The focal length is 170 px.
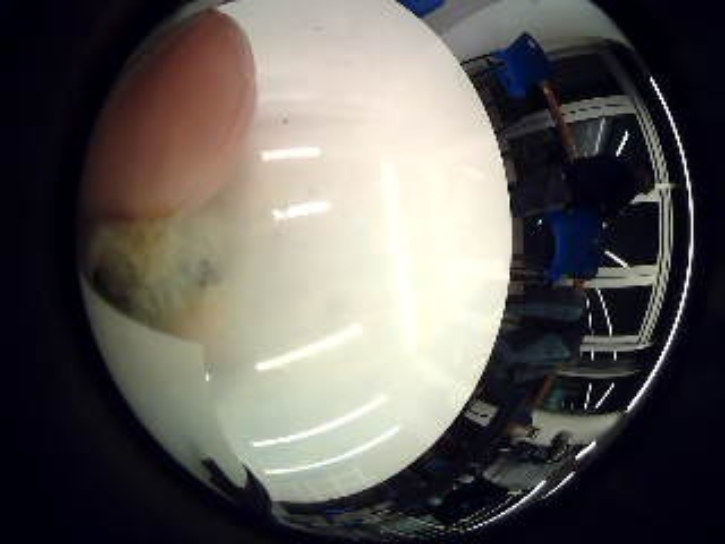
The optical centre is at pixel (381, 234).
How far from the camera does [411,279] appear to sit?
0.122 metres

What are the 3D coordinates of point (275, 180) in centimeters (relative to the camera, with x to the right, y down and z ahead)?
(-5.5, -2.6, 7.4)

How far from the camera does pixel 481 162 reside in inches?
7.91

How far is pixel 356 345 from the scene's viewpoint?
97 mm

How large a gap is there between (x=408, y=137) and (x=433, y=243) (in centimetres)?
9.0

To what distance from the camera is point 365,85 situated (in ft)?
0.344

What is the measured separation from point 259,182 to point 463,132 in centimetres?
21.9

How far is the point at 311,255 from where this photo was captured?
3.34 inches

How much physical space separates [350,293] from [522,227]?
2626 mm

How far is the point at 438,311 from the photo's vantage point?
14.0cm

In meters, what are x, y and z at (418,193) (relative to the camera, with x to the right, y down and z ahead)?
(0.027, -0.030, 0.129)

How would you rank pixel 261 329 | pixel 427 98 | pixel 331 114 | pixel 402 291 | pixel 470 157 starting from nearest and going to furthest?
pixel 261 329, pixel 331 114, pixel 402 291, pixel 427 98, pixel 470 157

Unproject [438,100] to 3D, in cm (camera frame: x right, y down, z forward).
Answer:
(6.2, -14.9, 15.6)

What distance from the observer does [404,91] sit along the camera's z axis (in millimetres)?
127

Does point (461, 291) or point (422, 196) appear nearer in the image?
point (422, 196)

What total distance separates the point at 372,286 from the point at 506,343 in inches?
53.04

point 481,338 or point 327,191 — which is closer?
point 327,191

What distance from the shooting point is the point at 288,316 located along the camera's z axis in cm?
7.6

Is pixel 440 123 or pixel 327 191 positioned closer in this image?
pixel 327 191

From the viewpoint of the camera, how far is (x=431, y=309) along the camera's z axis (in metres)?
0.135

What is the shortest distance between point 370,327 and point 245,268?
0.270 feet

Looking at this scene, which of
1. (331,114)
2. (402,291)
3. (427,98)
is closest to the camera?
(331,114)

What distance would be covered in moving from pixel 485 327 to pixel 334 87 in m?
0.320
